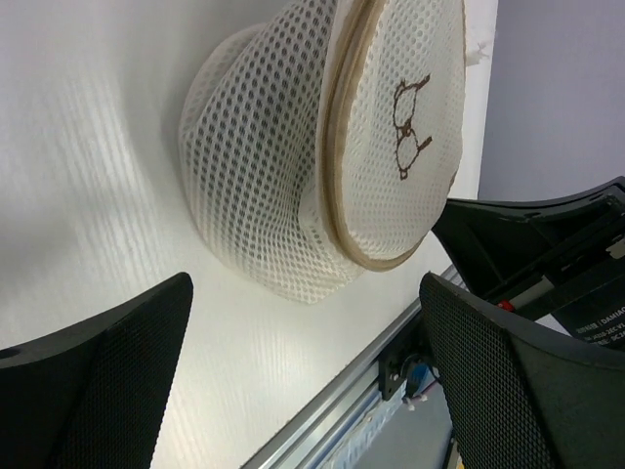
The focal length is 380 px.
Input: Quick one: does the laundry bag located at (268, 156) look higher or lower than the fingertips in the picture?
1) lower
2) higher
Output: 2
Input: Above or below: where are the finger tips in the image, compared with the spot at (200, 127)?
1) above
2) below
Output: 2
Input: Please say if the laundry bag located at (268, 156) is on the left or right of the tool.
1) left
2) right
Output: 1
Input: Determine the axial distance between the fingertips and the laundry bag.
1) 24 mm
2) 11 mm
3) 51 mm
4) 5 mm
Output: 3
